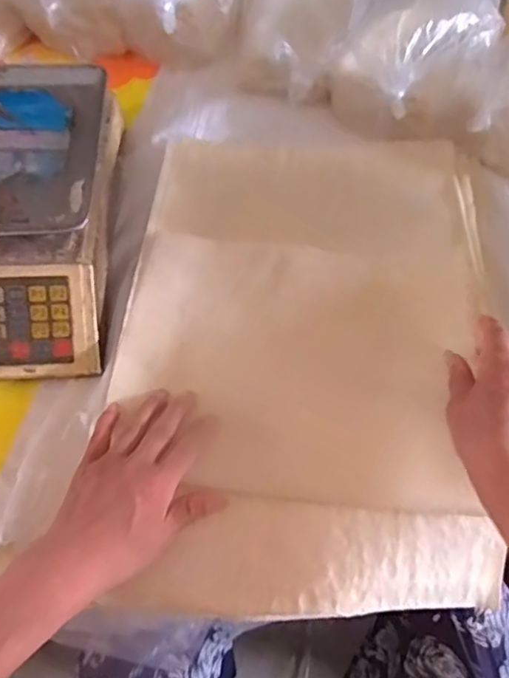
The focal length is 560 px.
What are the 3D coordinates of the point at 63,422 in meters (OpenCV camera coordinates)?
(-0.159, 0.070, 0.485)

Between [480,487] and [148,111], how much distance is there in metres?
0.561

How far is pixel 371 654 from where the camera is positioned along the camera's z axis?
0.505 metres

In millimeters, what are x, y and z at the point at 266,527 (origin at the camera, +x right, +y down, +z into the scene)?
(9, 141, 431)

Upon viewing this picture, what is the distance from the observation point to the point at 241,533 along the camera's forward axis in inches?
16.92

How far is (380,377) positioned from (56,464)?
274 mm

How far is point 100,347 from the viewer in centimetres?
51.6

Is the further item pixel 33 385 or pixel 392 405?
pixel 33 385

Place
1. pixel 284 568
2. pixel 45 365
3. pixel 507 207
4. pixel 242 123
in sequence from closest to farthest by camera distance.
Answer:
pixel 284 568 < pixel 45 365 < pixel 507 207 < pixel 242 123

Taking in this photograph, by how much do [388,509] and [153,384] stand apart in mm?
213

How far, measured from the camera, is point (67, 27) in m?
0.724

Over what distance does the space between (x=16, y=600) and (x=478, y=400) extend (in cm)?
31.5

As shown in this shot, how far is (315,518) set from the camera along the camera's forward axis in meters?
0.430

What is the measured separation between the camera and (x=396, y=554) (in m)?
0.421

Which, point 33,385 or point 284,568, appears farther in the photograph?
point 33,385

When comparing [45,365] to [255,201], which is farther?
[255,201]

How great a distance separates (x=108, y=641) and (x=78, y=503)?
6.53 inches

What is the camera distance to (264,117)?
0.653 metres

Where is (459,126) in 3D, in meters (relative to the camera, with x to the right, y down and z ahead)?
(0.226, -0.235, 0.600)

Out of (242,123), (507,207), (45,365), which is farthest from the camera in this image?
(242,123)

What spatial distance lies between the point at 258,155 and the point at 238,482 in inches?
14.29

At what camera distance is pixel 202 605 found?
1.344 ft

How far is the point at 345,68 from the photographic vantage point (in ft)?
2.061
